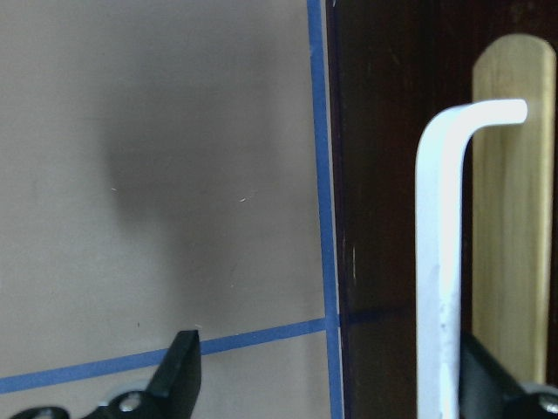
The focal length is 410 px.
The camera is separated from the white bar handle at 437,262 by 130 mm.
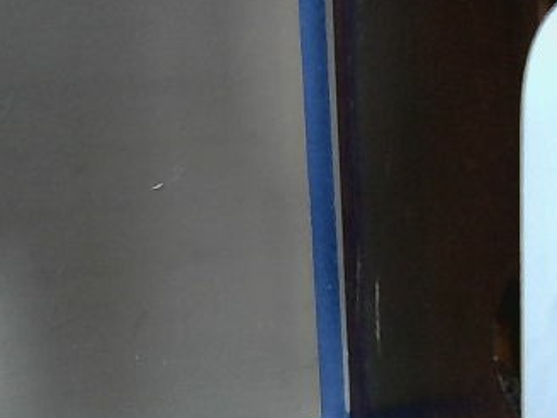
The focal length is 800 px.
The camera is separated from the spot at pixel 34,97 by 255 mm.
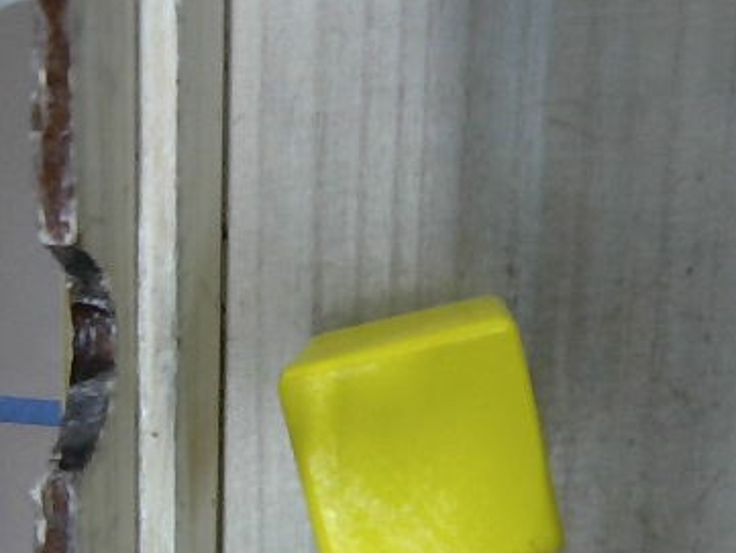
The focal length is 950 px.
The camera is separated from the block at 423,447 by 187 mm.
